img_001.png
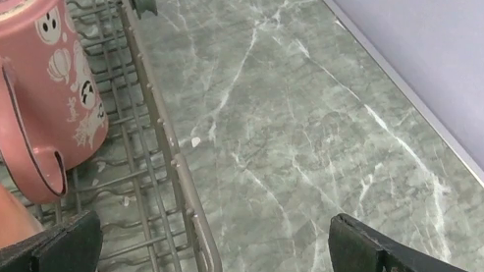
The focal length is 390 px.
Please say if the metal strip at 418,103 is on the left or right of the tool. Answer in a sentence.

Horizontally, the metal strip at 418,103 is offset from the gripper to the right.

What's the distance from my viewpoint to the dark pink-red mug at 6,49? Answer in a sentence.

In this image, the depth of the dark pink-red mug at 6,49 is roughly 20.6 centimeters.

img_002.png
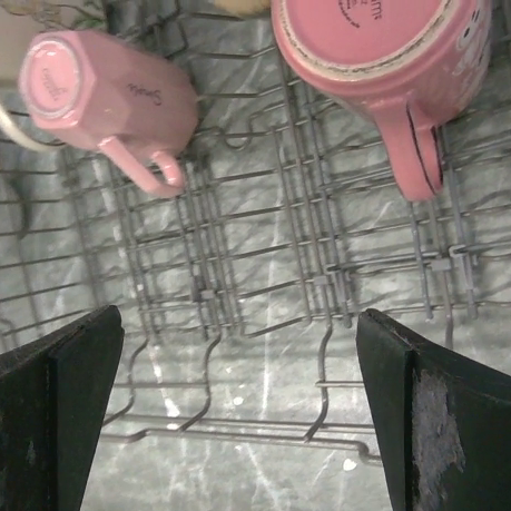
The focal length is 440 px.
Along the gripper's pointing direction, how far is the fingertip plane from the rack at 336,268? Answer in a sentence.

The forward distance from the fingertips along the gripper's pointing direction to the rack at 336,268 is 12.0 centimeters.

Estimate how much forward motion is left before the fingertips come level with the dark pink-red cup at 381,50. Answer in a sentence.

Moving straight along its axis, the tool tip reaches the level of the dark pink-red cup at 381,50 after 9.2 centimeters.

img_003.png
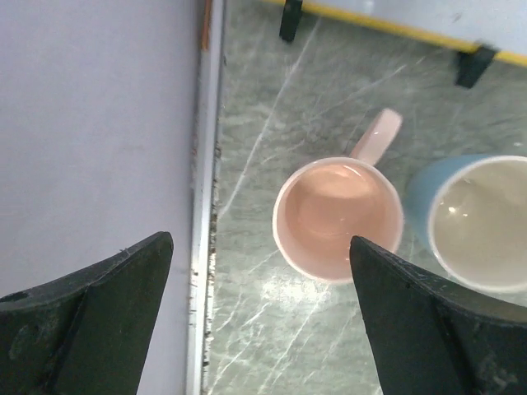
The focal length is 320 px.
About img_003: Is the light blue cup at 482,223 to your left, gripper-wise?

No

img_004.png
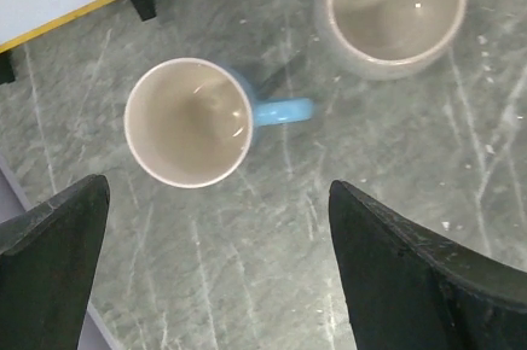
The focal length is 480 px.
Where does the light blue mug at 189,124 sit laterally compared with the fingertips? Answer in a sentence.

Lining my fingers up with the light blue mug at 189,124 takes a sideways move of 3.1 centimeters left.

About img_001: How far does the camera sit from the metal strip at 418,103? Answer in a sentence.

The picture puts the metal strip at 418,103 at a depth of 35.6 centimeters.

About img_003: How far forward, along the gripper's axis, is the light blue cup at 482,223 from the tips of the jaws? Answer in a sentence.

Along where the gripper points, the separation between its tips and the light blue cup at 482,223 is 7.7 centimeters.

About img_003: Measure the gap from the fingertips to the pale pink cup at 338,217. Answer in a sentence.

The separation between the fingertips and the pale pink cup at 338,217 measures 16.9 centimeters.

